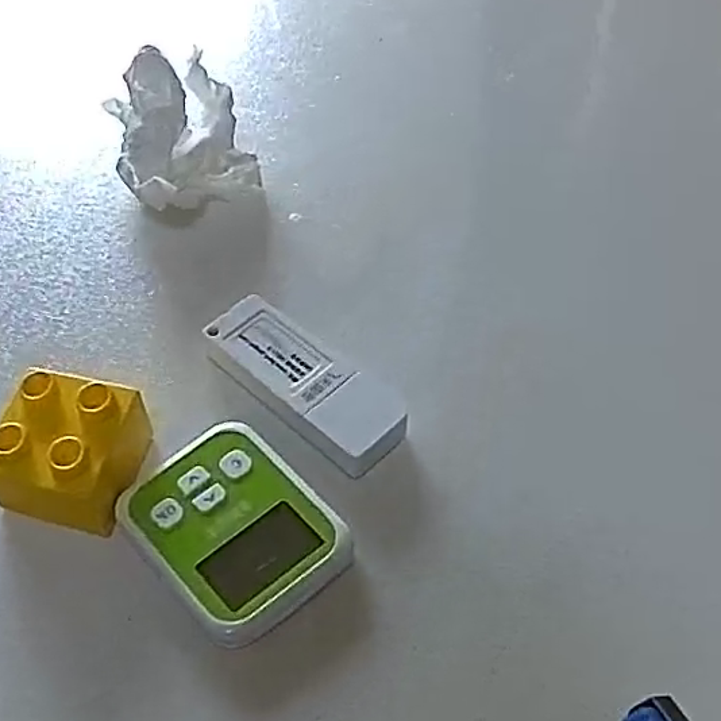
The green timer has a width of 3.7 cm.
